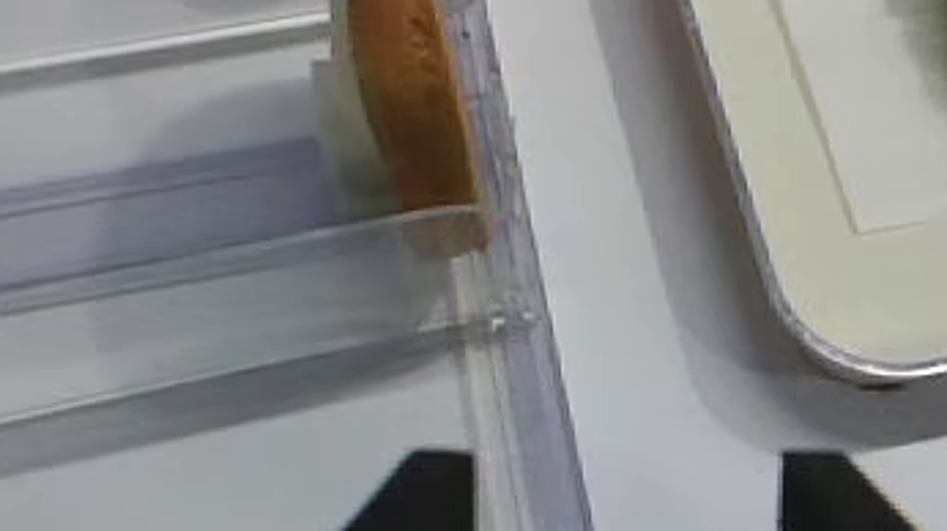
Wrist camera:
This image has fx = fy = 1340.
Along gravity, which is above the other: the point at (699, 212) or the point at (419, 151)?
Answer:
point at (419, 151)
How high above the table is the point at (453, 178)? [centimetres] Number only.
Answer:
6.3
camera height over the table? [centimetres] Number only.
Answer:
31.1
